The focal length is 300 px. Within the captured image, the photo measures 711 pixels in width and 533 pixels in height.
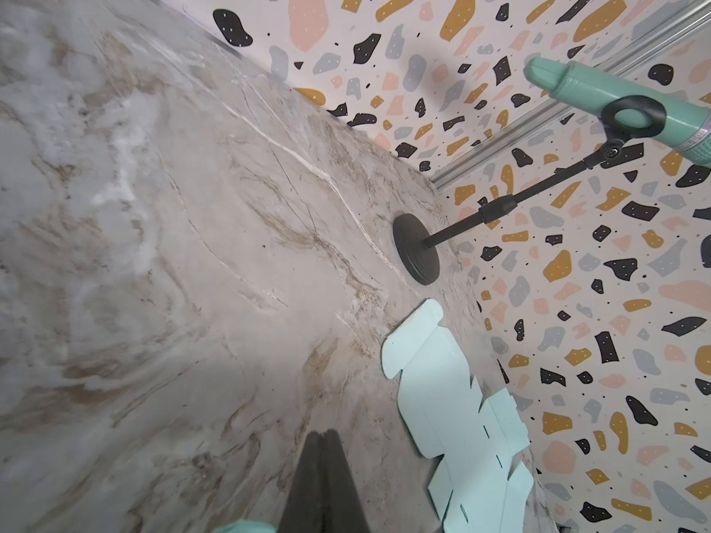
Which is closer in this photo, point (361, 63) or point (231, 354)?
point (231, 354)

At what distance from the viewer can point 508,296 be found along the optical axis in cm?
70.4

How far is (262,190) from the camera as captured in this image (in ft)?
0.925

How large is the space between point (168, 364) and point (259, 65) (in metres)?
0.370

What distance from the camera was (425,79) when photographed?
20.13 inches

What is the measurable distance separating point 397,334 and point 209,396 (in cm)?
24.0

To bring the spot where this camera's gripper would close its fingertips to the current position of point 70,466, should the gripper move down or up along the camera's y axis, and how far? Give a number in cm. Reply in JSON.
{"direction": "down", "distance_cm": 3.1}

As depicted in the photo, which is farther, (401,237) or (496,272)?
(496,272)

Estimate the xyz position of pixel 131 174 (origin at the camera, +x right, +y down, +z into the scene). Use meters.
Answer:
(-0.152, -0.058, 0.189)

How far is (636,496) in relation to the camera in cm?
57.5

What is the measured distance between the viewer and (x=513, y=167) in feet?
2.357

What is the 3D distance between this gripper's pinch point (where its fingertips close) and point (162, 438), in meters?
0.117

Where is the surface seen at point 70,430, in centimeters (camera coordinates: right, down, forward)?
(-13.5, 7.2, 12.3)

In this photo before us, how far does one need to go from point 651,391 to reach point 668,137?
446 mm

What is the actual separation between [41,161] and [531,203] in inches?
30.44

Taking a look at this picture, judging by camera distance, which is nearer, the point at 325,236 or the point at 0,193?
the point at 0,193

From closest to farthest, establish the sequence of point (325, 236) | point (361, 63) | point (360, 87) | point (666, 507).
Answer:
1. point (325, 236)
2. point (361, 63)
3. point (360, 87)
4. point (666, 507)

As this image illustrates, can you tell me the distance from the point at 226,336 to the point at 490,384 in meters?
0.506

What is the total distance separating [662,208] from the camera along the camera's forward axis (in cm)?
59.0

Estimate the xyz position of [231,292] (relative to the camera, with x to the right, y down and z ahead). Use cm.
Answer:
(-9.5, 1.9, 21.7)

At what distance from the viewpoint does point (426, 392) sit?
37.7cm

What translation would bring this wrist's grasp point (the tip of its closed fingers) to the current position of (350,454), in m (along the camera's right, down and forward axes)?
(0.006, 0.095, 0.160)

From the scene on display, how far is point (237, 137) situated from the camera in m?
0.282

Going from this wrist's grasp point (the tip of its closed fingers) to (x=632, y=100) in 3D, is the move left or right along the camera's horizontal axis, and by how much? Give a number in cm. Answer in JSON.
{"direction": "right", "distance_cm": 27.7}

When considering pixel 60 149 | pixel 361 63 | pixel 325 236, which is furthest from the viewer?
pixel 361 63

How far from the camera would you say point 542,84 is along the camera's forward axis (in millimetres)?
349

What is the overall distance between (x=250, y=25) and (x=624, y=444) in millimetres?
859
